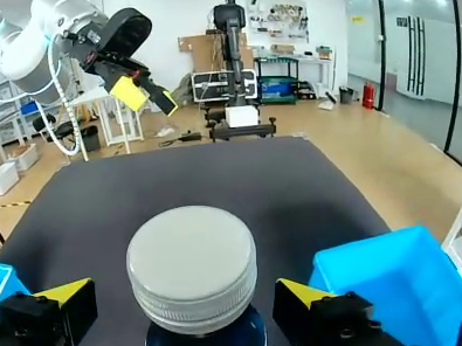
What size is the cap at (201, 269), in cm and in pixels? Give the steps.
Real size: about 3.8 cm
Endpoints: (129, 274), (255, 266)
Size in the image = sqrt((255 - 129)^2 + (274 - 266)^2) = 126 px
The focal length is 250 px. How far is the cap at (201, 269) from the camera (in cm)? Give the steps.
Depth = focal length * real size / size in the image = 250 * 3.8 / 126 = 7.5 cm
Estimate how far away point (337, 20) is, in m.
3.06
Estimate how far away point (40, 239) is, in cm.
37.7
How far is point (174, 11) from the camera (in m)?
3.08
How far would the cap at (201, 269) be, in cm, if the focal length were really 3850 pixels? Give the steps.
Depth = focal length * real size / size in the image = 3850 * 3.8 / 126 = 116.1 cm
